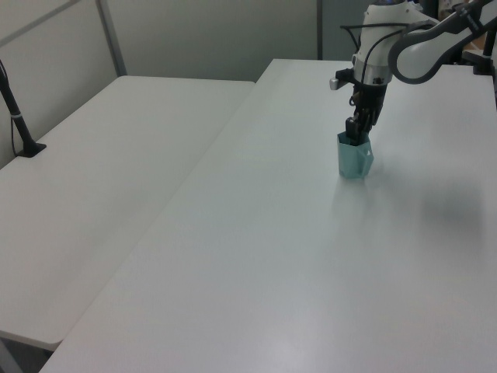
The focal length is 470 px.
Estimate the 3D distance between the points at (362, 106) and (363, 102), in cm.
0.9
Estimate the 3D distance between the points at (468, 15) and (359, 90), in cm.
29.5
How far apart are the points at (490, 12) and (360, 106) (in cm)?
34.1
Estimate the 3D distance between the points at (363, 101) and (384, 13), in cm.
20.5
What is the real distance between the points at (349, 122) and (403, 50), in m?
0.243
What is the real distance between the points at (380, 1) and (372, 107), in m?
0.255
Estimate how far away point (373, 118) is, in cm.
117.6
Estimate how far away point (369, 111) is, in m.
1.139
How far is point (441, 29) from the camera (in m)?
0.886
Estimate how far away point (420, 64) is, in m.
0.919
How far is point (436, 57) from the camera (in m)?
0.909
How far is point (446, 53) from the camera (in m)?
0.904
